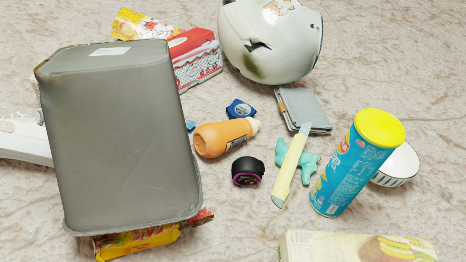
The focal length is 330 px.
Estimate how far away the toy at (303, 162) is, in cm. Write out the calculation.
Edge pixels: (275, 149), (317, 169)
Real size across the line of sight ≈ 9.0 cm
Size in pixels = √((317 - 275)² + (169 - 149)²) = 47 px
Distance from the camera = focal length · real size / size in pixels = 330 · 9.0 / 47 = 63.2 cm
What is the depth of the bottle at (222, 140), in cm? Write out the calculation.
Edge pixels: (192, 138), (260, 128)
Real size across the line of sight ≈ 13.3 cm
Size in pixels = √((260 - 192)² + (138 - 128)²) = 69 px
Distance from the camera = focal length · real size / size in pixels = 330 · 13.3 / 69 = 63.6 cm
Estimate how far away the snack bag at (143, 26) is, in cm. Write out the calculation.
Edge pixels: (121, 8), (183, 32)
Real size across the line of sight ≈ 16.4 cm
Size in pixels = √((183 - 121)² + (32 - 8)²) = 66 px
Distance from the camera = focal length · real size / size in pixels = 330 · 16.4 / 66 = 82.0 cm
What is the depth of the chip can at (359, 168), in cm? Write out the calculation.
Edge pixels: (392, 115), (312, 207)
Real size across the line of sight ≈ 19.7 cm
Size in pixels = √((392 - 312)² + (207 - 115)²) = 122 px
Distance from the camera = focal length · real size / size in pixels = 330 · 19.7 / 122 = 53.3 cm
